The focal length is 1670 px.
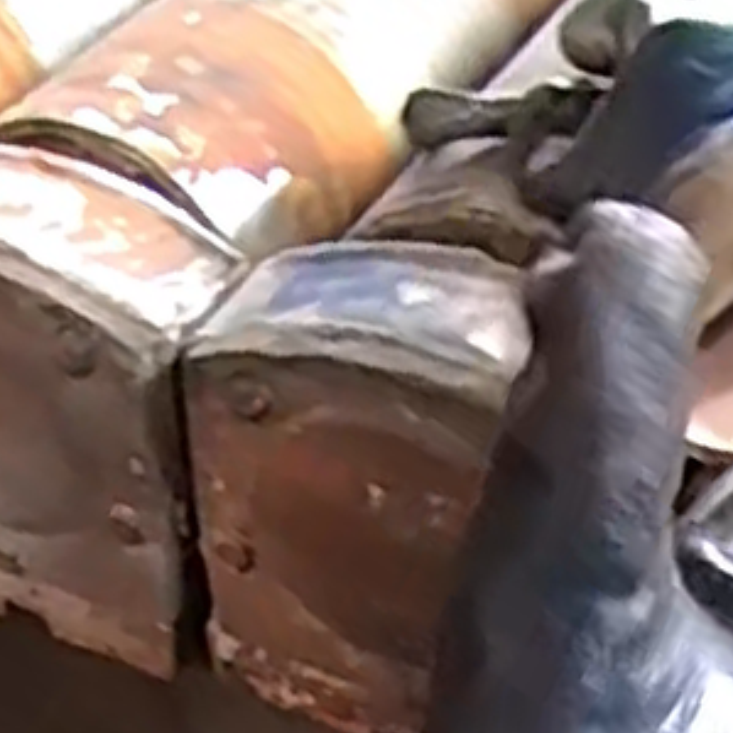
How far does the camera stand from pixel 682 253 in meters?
0.277

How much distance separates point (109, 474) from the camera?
1.914 ft

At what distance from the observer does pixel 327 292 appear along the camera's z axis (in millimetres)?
556

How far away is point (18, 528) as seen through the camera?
62.2 centimetres

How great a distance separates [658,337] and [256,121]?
407mm

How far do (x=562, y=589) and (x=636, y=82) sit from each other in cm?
28.9

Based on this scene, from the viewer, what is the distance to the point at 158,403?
562 millimetres

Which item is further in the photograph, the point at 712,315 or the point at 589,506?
the point at 712,315

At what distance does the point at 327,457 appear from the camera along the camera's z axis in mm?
552

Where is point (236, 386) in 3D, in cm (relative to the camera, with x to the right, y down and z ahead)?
(-4.3, 0.6, 54.6)

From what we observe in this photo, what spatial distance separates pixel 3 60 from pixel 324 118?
0.158 m

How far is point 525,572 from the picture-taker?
0.273 meters

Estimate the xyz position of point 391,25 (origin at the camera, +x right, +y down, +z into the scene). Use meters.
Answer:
(0.010, -0.147, 0.740)

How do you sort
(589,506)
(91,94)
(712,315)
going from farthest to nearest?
(91,94) > (712,315) > (589,506)

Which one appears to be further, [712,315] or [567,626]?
[712,315]

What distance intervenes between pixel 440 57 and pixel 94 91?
17.5 centimetres

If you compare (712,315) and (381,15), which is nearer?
(712,315)

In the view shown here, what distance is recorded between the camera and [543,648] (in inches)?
10.79

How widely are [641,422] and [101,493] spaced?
35.3 cm

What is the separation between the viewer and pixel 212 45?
67.6 centimetres

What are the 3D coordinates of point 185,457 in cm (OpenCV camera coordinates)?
(-6.3, 3.2, 57.8)

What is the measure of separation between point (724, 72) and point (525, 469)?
272 millimetres

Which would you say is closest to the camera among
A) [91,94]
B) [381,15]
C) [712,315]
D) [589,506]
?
[589,506]
